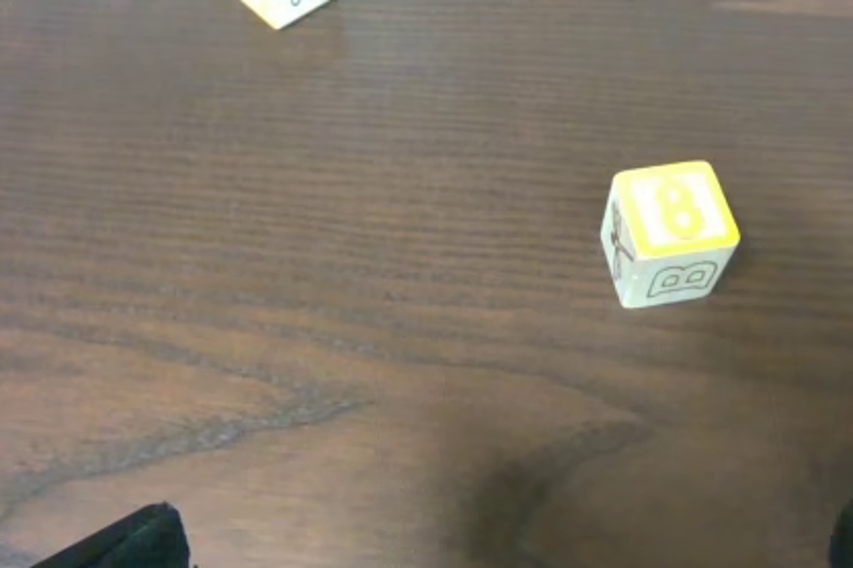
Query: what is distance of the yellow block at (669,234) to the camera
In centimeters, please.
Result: 18.3
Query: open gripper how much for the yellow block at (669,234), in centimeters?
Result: 4.1
